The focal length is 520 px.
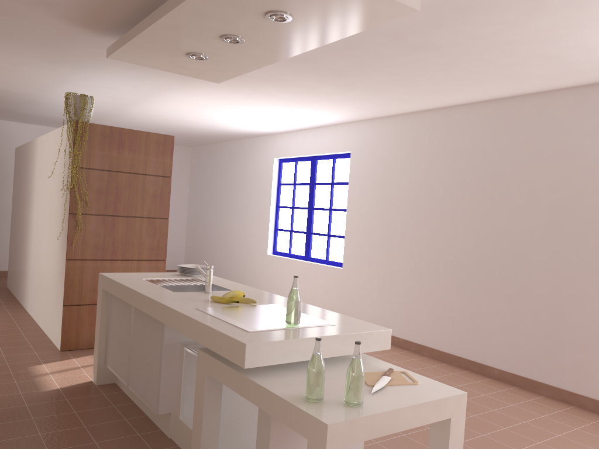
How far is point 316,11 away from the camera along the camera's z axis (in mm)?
2626

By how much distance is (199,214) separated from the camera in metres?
9.69

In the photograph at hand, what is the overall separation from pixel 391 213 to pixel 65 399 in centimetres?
365

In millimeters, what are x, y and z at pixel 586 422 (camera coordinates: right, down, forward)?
(2028, 1403, 3666)

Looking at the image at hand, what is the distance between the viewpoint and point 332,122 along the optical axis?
6411 mm

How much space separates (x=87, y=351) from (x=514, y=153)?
413 cm

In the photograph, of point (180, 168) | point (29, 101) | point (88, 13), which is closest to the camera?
point (88, 13)

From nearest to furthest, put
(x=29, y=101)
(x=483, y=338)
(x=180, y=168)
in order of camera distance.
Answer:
(x=483, y=338)
(x=29, y=101)
(x=180, y=168)

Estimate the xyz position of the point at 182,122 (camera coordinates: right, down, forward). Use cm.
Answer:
(-162, -142, 721)

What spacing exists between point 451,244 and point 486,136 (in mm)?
1070

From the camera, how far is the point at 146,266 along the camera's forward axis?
4.89m

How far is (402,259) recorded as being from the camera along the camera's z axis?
5.54 metres

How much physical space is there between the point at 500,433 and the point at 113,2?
3.60 m

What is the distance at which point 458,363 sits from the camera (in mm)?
4889

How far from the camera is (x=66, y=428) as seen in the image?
3.00 m

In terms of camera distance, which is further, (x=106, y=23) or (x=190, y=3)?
(x=106, y=23)

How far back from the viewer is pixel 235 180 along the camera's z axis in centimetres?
861

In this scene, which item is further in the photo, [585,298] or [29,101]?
[29,101]

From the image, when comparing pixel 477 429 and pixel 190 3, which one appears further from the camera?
pixel 477 429

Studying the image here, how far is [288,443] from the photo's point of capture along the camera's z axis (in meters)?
2.20

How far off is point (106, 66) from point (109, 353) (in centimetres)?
246

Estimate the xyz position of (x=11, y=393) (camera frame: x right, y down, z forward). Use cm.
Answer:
(-192, 113, 347)

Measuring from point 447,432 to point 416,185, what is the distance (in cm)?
362
